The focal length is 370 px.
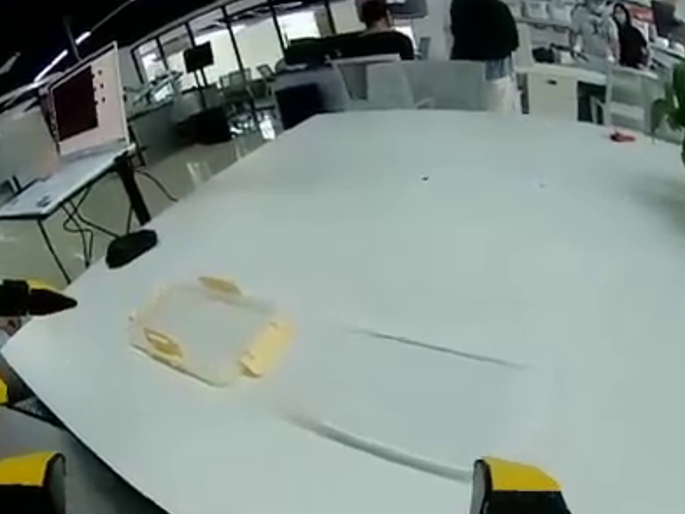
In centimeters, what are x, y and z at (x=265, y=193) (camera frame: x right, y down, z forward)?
(-14.2, -12.0, 67.8)

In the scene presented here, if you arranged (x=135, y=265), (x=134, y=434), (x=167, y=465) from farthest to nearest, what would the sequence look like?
1. (x=135, y=265)
2. (x=134, y=434)
3. (x=167, y=465)

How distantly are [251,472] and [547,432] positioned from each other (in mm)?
225

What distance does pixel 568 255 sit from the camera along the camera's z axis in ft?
1.303

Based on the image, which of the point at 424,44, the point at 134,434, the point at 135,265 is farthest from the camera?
the point at 424,44

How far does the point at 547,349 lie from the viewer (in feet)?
0.956

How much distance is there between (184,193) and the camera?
10.091 ft

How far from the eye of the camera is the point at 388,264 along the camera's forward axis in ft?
1.414

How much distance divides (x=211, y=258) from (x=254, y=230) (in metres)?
0.085

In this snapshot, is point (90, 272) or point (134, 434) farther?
point (90, 272)

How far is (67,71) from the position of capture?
624 millimetres

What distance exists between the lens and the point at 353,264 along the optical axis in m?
0.441

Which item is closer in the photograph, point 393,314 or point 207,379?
point 207,379

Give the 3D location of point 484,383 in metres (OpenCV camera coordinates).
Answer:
(0.120, 0.098, 0.275)

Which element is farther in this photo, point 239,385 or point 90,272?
point 90,272

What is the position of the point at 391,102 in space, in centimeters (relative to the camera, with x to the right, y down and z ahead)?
(20.2, -56.9, 128.9)

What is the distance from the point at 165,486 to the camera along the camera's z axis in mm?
218

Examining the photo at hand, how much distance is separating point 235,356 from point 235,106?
17.814 ft

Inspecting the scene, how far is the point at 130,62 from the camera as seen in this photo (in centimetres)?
472.4

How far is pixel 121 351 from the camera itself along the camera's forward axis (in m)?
0.354

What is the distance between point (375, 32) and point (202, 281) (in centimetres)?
236.1

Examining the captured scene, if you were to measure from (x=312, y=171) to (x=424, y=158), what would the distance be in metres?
0.230

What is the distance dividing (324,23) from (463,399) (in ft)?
18.843
